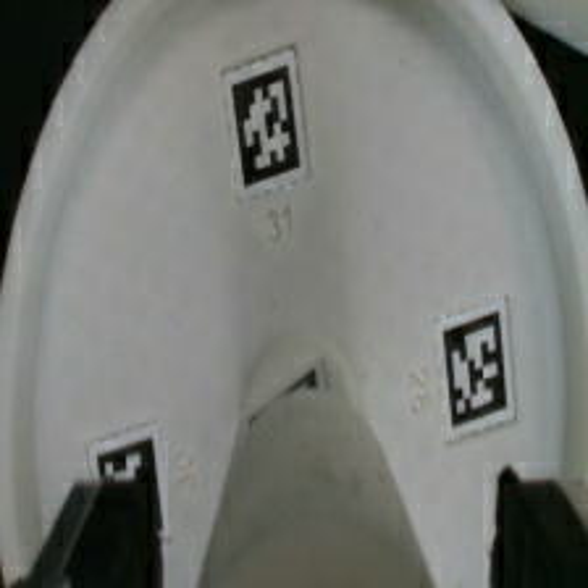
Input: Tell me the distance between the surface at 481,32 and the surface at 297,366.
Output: ~8.6 cm
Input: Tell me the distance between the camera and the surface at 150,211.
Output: ~14.4 cm
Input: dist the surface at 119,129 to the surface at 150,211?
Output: ~1.8 cm
